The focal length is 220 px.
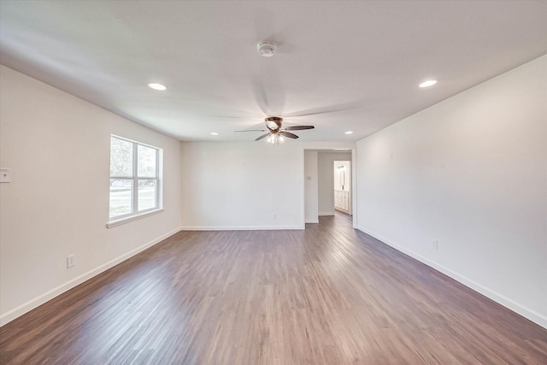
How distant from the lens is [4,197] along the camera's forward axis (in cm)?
196

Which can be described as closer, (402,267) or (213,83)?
(213,83)

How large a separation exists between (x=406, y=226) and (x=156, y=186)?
16.5 feet

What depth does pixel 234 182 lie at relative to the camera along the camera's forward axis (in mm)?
5742

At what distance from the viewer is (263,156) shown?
5.75 meters

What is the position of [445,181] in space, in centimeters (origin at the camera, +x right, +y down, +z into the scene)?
(229, -1, 287)

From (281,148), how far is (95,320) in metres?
4.73

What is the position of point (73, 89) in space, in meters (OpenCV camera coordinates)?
(-2.27, -1.06, 2.46)

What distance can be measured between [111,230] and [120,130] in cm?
157

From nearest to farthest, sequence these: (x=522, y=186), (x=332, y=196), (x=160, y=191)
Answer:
(x=522, y=186) → (x=160, y=191) → (x=332, y=196)

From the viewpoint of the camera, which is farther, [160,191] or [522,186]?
[160,191]

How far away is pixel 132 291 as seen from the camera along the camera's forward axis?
2525 millimetres

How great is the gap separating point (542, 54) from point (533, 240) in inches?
63.6

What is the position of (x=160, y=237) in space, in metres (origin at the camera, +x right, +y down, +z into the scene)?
(-2.47, 1.19, 4.71)

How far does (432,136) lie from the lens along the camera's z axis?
310 centimetres

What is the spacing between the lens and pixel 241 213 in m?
5.75

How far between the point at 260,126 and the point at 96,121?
98.3 inches

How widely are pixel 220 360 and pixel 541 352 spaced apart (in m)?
2.35

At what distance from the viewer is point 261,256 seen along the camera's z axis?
146 inches

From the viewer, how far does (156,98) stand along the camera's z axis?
272 centimetres

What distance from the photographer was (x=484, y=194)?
2.38m

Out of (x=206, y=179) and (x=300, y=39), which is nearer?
(x=300, y=39)

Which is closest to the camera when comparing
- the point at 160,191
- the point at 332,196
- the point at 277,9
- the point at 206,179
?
the point at 277,9
